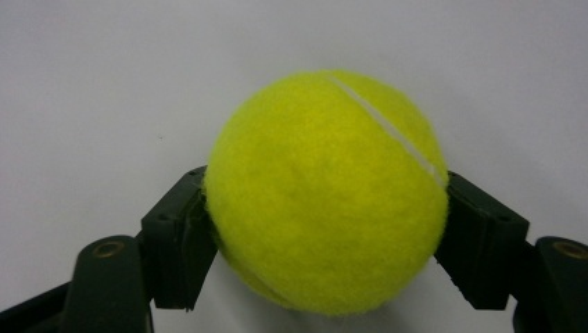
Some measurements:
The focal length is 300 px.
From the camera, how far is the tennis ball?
6.1 cm
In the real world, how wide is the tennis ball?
5.8 cm
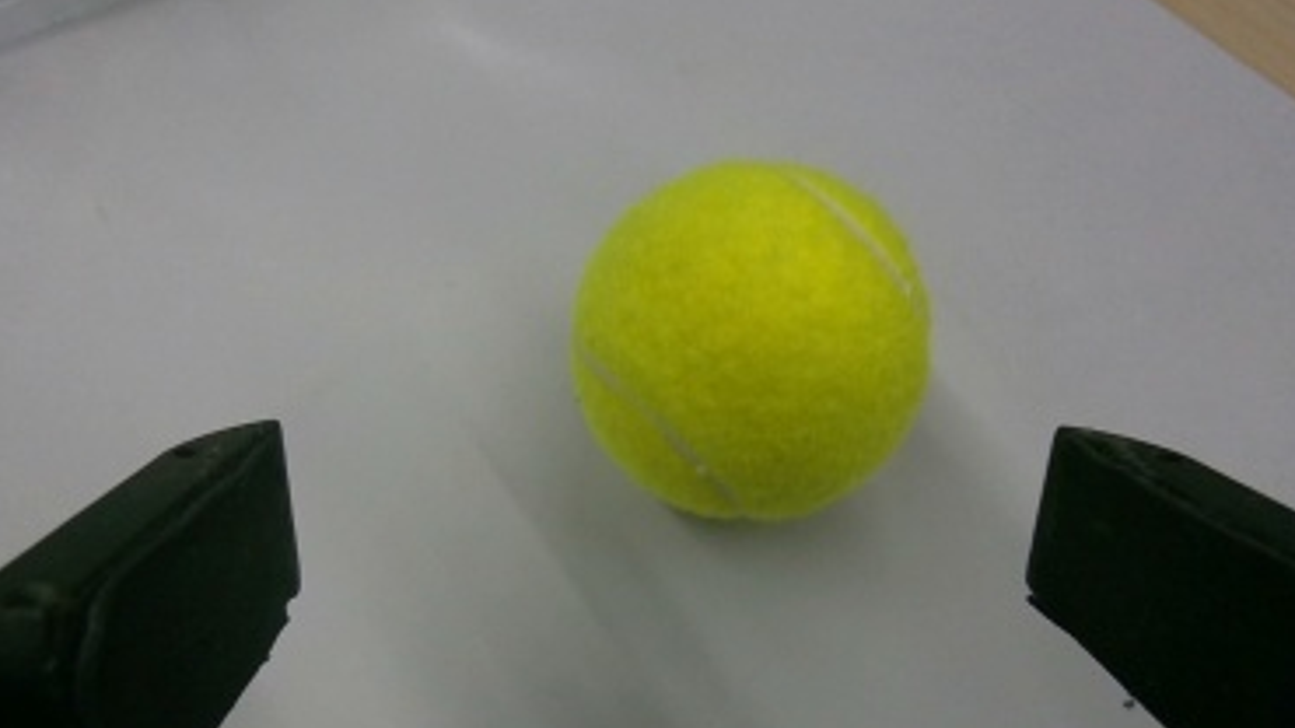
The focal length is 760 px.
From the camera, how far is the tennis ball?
11.4 cm
